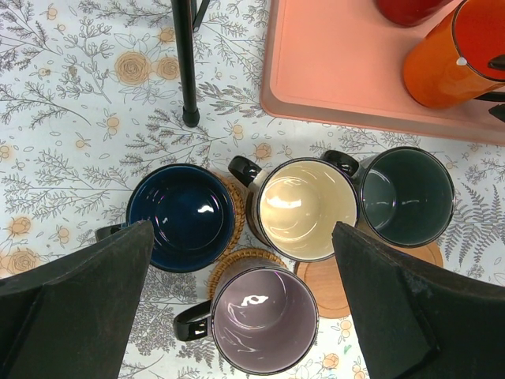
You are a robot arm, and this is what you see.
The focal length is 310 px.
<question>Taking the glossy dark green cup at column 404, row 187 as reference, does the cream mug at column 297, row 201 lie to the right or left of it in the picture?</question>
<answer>Left.</answer>
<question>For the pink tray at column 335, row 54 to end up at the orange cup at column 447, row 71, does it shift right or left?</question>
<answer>Right.</answer>
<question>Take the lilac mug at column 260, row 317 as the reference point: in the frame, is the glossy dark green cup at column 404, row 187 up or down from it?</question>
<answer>Up.</answer>
